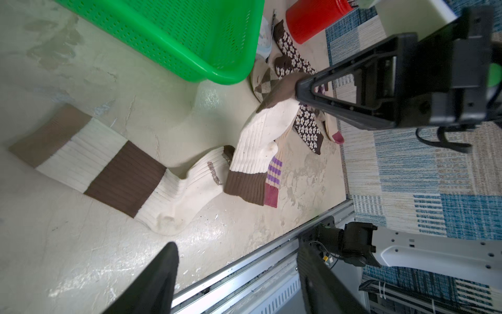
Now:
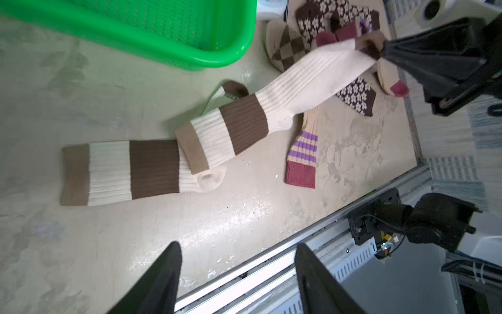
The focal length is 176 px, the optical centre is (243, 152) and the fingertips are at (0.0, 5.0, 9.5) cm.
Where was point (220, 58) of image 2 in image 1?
[226, 75]
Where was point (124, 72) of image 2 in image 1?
[121, 63]
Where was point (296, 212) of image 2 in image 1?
[259, 229]
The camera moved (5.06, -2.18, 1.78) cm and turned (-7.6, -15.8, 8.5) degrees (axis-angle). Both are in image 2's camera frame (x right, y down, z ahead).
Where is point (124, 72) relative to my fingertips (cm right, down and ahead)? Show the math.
In image 1: (121, 63)
Lens distortion: small
Without the rotation = (121, 63) rotated by (7.6, 15.8, -8.5) degrees = (165, 62)
Shift in x = 165 - 124 = 41 px
Pixels from centre = 165 - 243 = -78 px
Depth = (focal length * move right - pixels from centre * move ahead) / shift = (176 * 5.06 - (-78) * 1.78) / 41 = (890.56 - (-138.84)) / 41 = 1029.4 / 41 = 25.1 cm
Right of the camera: about -16.9 cm
Down from the camera: about -10.7 cm
Offset = (right, down, depth) - fingertips = (-16.9, -10.7, 25.1) - (0.0, 5.0, 9.5) = (-16.9, -15.7, 15.6) cm
Is that point where the fingertips would close? no
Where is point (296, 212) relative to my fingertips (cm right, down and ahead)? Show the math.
In image 1: (259, 229)
Lens distortion: small
Without the rotation = (259, 229) rotated by (7.6, 15.8, -8.5) degrees = (319, 200)
Shift in x = 319 - 296 = 23 px
Pixels from centre = 319 - 243 = 76 px
Depth = (focal length * move right - pixels from centre * move ahead) / shift = (176 * 5.06 - 76 * 1.78) / 23 = (890.56 - 135.28) / 23 = 755.28 / 23 = 32.8 cm
Right of the camera: about 10.0 cm
Down from the camera: about 10.6 cm
Offset = (right, down, depth) - fingertips = (10.0, 10.6, 32.8) - (0.0, 5.0, 9.5) = (10.0, 5.6, 23.3) cm
Is that point where the fingertips would close? no
